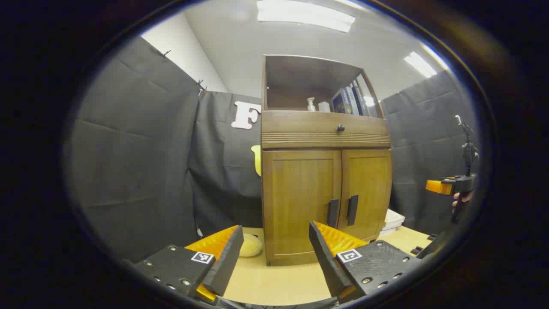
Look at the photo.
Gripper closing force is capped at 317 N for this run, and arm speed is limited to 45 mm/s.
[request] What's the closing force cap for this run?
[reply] 317 N
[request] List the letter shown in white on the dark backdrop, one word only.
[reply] F
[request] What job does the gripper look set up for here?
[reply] It looks set up to work with the wooden furniture in front of it, maybe opening a door or drawer, though nothing is gripped yet.
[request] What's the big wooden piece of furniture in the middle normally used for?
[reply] It's normally used for storing things behind doors and on shelves.
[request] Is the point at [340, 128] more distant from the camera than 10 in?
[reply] yes
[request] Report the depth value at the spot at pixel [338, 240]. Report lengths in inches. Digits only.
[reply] 3.6
